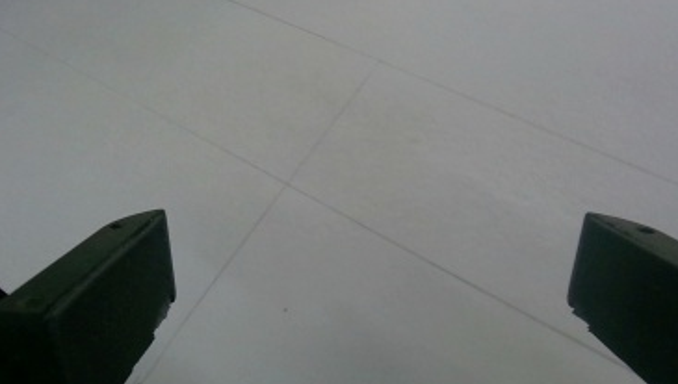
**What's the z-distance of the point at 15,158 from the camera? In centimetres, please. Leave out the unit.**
20.8

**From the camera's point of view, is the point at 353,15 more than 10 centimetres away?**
yes

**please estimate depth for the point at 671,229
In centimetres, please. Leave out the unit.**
18.0

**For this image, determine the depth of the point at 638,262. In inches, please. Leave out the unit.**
2.7

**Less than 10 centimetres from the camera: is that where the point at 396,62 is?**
no

